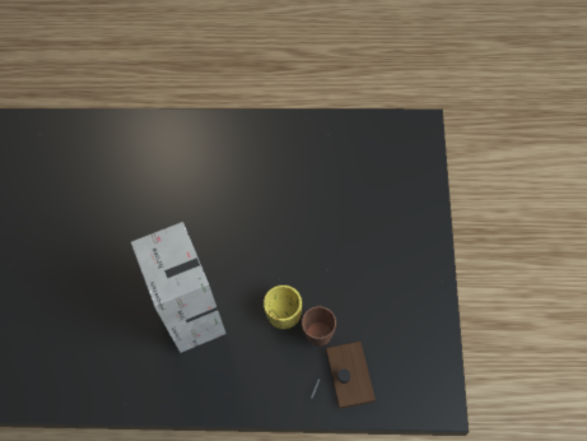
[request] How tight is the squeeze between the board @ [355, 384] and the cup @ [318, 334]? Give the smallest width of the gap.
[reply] 6 millimetres
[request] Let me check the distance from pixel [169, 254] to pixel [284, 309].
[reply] 237 millimetres
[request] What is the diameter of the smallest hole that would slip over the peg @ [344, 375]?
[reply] 18 millimetres
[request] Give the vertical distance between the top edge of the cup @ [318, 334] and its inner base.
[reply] 48 millimetres
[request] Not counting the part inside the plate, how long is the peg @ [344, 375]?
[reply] 13 millimetres
